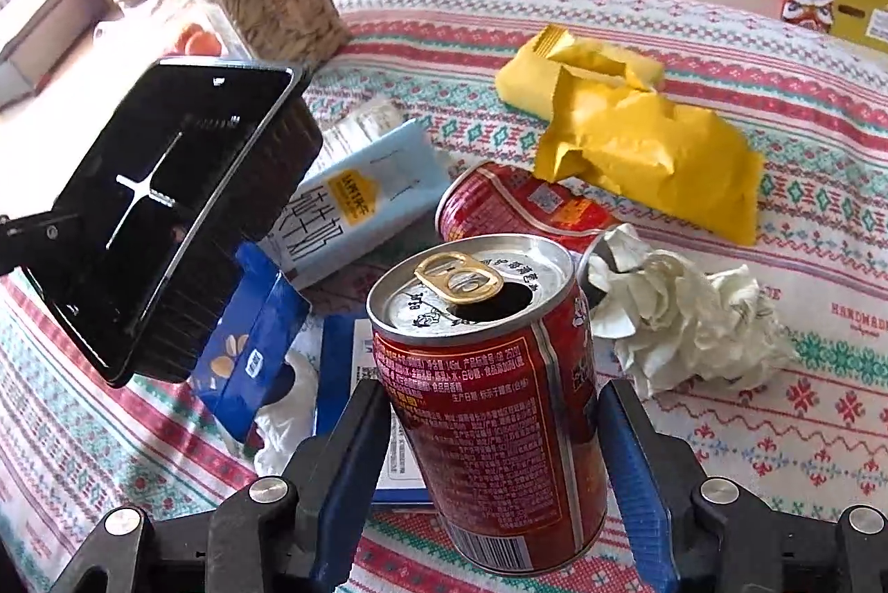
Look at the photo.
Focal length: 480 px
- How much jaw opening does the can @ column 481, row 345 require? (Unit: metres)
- Around 0.043 m, I'd say.
